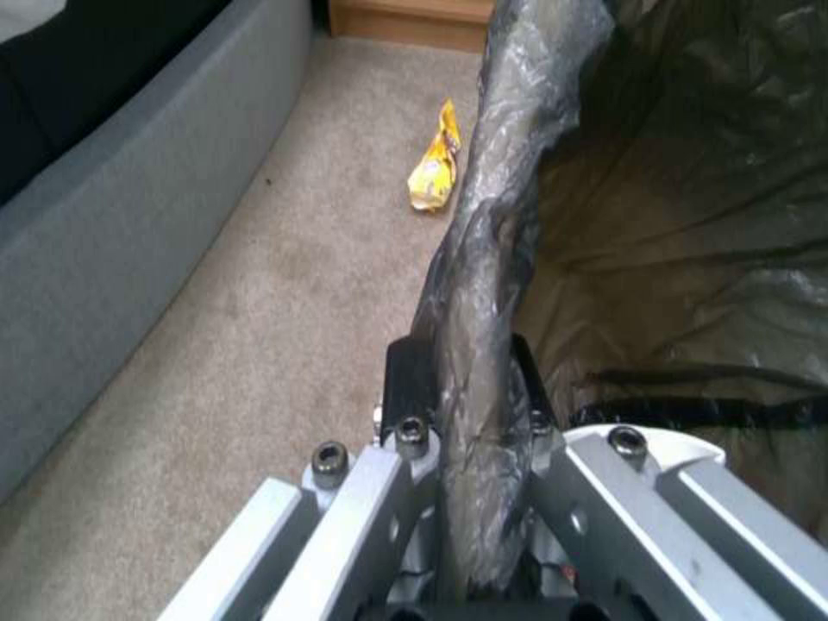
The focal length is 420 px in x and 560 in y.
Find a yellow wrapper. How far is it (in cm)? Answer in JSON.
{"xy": [432, 178], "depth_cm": 69.2}
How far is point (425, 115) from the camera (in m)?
0.832
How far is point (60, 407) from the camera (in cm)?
45.2
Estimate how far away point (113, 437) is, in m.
0.488
